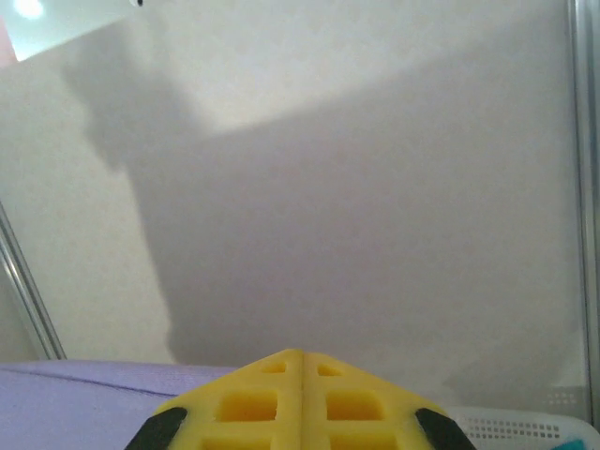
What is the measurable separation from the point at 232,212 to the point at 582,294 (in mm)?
646

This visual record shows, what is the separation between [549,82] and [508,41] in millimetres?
88

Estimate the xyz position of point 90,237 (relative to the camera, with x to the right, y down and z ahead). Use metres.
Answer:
(-0.465, 0.021, 0.814)

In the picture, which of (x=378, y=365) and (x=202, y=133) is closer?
(x=202, y=133)

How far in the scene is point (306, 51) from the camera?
0.598 metres

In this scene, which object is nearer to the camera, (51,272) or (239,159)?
(239,159)

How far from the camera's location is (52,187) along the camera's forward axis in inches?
31.45

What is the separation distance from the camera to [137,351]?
2.903 feet

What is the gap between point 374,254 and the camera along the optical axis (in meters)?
0.689

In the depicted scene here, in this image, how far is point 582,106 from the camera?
542 millimetres

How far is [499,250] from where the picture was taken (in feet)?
2.118

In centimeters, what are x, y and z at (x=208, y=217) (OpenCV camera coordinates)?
(-18.0, -2.0, 73.1)

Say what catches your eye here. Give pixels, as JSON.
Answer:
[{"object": "t-shirt", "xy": [85, 404]}]

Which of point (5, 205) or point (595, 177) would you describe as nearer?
point (595, 177)

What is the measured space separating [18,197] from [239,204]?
543 mm

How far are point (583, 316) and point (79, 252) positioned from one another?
103.2 cm

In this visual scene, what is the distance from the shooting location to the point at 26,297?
2.932 feet

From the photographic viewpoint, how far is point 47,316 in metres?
0.924
